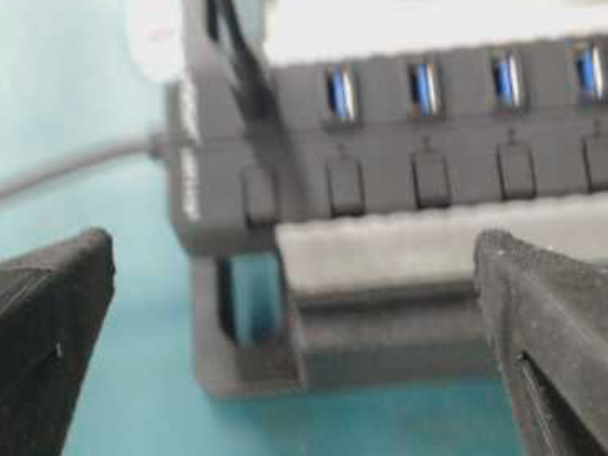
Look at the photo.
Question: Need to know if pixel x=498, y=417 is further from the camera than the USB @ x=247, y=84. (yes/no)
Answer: yes

